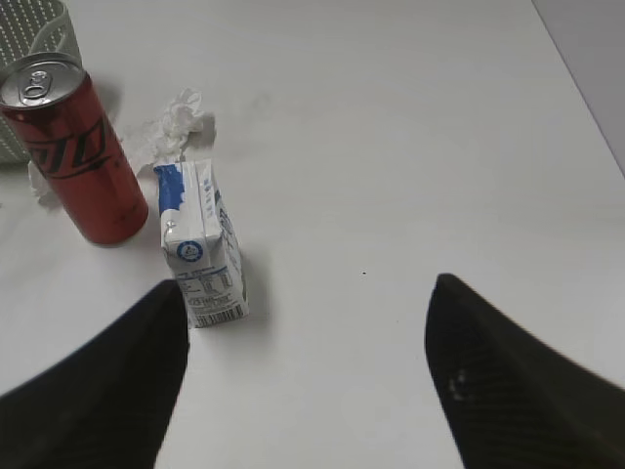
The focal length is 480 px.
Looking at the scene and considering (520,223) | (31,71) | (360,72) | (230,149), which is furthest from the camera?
(360,72)

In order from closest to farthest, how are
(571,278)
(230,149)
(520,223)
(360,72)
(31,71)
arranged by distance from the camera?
(31,71), (571,278), (520,223), (230,149), (360,72)

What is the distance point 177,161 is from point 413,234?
8.44 inches

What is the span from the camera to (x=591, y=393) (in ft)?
0.233

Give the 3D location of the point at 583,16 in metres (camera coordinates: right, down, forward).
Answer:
(0.278, -0.208, 0.500)

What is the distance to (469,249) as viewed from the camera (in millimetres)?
368

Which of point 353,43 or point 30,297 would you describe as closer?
point 30,297

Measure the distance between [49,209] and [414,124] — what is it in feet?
1.090

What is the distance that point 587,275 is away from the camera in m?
0.351

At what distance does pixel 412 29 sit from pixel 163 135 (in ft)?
1.035

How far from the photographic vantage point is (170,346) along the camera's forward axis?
107 mm

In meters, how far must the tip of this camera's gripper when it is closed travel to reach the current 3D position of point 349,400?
0.199

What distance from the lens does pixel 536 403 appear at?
70 mm

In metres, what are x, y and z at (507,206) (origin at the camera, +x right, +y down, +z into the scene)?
(0.158, -0.008, 0.394)

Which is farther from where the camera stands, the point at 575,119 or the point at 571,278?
the point at 575,119

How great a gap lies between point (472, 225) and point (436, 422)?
159mm

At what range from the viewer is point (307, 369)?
1.020 feet

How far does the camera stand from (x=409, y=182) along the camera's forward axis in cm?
41.4

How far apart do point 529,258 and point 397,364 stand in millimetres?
135

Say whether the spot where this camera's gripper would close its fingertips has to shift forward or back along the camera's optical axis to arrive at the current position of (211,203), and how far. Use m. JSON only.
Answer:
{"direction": "forward", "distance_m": 0.155}

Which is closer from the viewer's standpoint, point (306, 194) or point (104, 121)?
point (104, 121)

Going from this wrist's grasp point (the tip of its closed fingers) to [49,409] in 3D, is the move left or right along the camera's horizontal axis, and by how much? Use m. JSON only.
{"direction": "left", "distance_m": 0.036}

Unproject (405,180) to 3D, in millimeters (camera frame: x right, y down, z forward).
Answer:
(79, -32, 415)

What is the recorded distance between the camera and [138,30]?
57.1 centimetres

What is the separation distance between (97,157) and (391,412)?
246 mm

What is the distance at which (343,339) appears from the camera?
324 mm

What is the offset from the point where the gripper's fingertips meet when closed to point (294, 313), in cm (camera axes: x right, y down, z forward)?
(-1.3, 4.2, 21.6)
